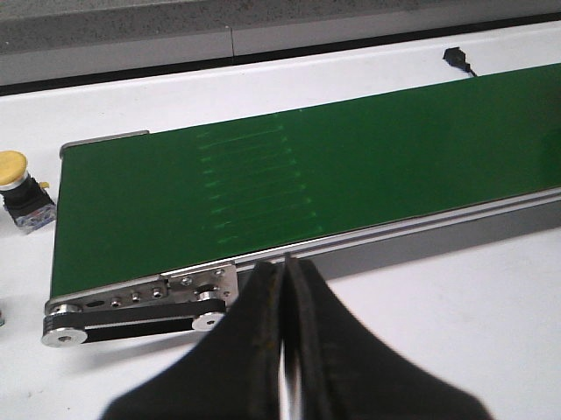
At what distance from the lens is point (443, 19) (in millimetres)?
616

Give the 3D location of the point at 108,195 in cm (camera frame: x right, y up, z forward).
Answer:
(-14.3, -0.3, 35.9)

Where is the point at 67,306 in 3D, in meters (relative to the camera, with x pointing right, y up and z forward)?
(-0.146, -0.078, 0.297)

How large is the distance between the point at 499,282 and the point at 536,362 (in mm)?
70

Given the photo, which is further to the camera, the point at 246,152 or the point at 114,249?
the point at 246,152

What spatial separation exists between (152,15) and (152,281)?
0.34 m

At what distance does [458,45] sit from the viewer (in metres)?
0.62

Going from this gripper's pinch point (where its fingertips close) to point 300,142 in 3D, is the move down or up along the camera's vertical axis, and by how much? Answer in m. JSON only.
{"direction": "up", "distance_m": 0.079}

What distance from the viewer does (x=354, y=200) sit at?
0.35 meters

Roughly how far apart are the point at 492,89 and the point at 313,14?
9.52 inches

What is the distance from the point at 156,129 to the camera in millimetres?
506

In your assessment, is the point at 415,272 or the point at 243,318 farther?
the point at 415,272

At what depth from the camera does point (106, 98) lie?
1.769 ft

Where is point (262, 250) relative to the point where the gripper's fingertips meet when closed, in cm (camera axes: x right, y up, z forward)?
(-1.4, -1.1, 20.9)

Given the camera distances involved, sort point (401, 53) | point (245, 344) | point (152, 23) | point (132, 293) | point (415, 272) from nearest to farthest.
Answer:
point (245, 344) → point (132, 293) → point (415, 272) → point (152, 23) → point (401, 53)

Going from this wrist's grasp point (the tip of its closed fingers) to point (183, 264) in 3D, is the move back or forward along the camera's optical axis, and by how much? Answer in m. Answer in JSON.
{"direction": "forward", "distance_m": 0.201}

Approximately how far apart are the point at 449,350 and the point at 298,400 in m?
0.30

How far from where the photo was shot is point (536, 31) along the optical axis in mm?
644

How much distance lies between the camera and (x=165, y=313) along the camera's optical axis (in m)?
0.31

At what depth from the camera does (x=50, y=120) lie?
514 mm

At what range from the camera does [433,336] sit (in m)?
0.36

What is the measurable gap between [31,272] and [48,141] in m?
0.17

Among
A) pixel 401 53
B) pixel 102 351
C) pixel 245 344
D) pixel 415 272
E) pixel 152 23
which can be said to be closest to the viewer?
pixel 245 344

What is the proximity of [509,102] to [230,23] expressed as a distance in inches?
13.09

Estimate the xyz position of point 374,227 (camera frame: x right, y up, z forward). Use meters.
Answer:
(0.074, -0.027, 0.340)

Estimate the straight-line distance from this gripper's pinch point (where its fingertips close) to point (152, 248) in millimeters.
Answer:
230

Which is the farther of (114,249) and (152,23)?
(152,23)
